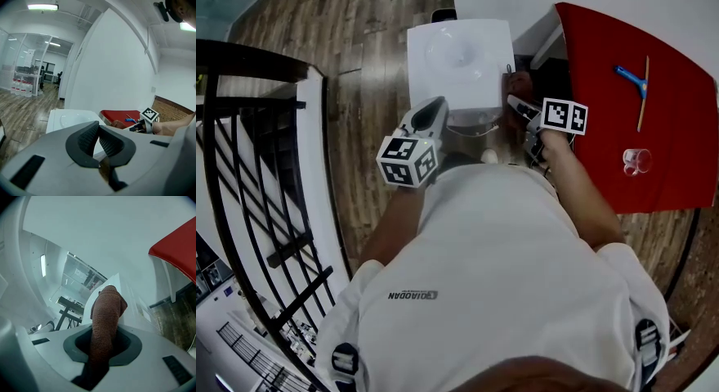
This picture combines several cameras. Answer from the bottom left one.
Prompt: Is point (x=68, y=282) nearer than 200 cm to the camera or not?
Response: Nope

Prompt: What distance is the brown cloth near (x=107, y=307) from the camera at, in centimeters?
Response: 7.9 cm

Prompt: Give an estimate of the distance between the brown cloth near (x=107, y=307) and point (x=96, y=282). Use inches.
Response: 115.6 in

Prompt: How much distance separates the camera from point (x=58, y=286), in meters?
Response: 3.893 m

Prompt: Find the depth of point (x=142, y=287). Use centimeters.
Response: 44.8 cm

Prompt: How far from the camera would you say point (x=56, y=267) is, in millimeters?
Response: 2775 mm

